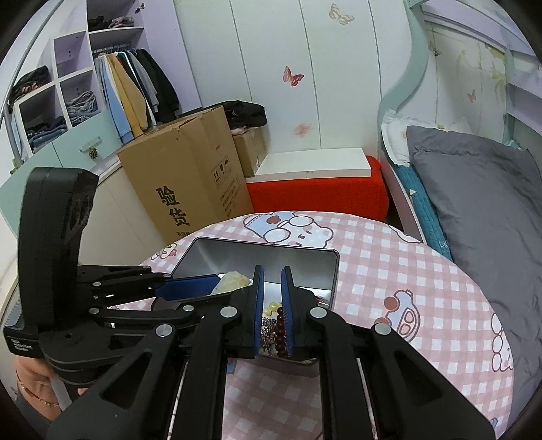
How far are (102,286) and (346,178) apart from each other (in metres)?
1.07

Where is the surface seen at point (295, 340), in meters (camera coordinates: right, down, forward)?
(0.009, 0.044, 0.068)

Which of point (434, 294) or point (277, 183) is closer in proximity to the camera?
point (434, 294)

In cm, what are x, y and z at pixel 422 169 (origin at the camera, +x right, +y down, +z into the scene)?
(66.1, -22.2, 72.0)

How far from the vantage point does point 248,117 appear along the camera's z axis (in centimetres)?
100.1

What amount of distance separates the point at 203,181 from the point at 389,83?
3.736 ft

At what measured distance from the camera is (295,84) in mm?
1031

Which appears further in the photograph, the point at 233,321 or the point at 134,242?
the point at 134,242

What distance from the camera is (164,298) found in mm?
151

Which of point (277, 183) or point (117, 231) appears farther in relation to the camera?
point (277, 183)

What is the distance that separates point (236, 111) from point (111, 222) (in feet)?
2.65

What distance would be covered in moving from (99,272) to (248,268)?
148 mm

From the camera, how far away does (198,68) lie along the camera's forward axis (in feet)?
3.37

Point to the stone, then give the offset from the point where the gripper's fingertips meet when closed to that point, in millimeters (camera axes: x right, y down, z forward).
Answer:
(233, 281), offset (-31, 13, 35)

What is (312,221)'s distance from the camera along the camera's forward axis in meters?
0.29

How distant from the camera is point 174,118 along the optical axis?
1126 mm

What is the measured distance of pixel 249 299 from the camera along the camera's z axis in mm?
88

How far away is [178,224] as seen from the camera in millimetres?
945
